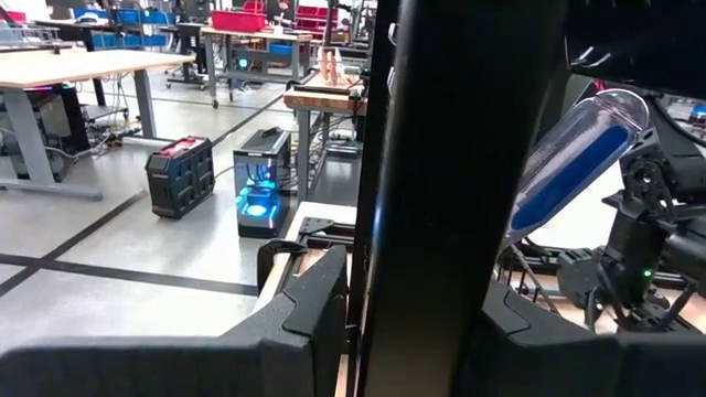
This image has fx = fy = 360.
1. Now determine: the surface at <104, 183> or the surface at <103, 289>, which is farther from the camera?
the surface at <104, 183>
2. Now determine: the surface at <612, 233> or the surface at <156, 310>, which is farther from the camera?
the surface at <156, 310>
3. Now determine: the surface at <542, 24> or the surface at <660, 207>, which is farther from the camera?
the surface at <660, 207>
4. Estimate the distance between the camera and the surface at <63, 21>. Use m. No need to be exact.
roughly 2.9 m
5. What is the true 3D distance from the surface at <660, 207> to the surface at <104, 183> in m? No need to be exact.
roughly 2.8 m
6. How far from the surface at <542, 24> is the surface at <612, 233> in m? No need to be exact.
roughly 0.5 m
